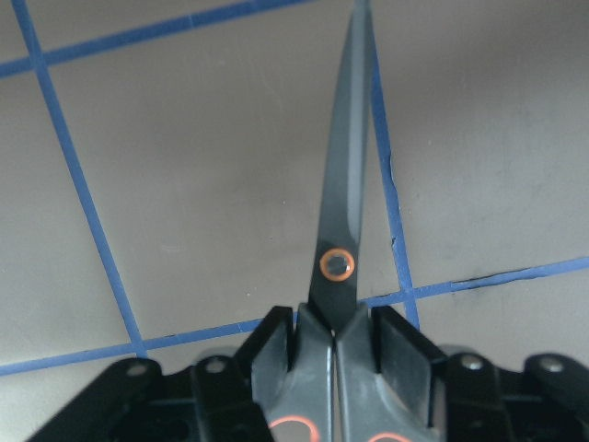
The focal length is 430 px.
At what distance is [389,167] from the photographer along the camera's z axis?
333 millimetres

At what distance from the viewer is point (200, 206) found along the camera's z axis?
1.123 feet

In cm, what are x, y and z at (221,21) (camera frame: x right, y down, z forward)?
(-5.7, -14.1, 30.6)

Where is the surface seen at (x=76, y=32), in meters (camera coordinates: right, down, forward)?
(-0.162, -0.135, 0.308)

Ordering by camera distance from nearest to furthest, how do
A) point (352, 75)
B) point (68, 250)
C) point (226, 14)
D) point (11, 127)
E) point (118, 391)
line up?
point (118, 391)
point (352, 75)
point (226, 14)
point (11, 127)
point (68, 250)

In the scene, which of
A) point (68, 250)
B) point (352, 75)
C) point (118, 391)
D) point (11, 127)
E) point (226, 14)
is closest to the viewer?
point (118, 391)

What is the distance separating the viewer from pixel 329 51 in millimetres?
310

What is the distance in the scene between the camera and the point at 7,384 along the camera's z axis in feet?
1.277

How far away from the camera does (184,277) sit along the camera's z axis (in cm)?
35.9

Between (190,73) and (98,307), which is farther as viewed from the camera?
(98,307)

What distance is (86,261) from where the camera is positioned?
357mm

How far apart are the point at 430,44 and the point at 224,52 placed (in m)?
0.149

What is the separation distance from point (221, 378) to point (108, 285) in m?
0.303

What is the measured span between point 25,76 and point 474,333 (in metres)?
0.412

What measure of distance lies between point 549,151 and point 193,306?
0.311 m

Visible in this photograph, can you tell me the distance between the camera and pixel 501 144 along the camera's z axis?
32.8 centimetres

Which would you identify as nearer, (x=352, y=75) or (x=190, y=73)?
(x=352, y=75)

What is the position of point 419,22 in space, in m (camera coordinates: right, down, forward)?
(0.083, -0.140, 0.305)

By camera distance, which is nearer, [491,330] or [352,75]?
[352,75]

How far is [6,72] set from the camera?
1.039ft

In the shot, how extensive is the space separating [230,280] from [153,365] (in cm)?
25.6

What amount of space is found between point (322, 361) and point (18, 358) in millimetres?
367

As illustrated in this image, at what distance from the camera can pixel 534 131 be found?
0.325m
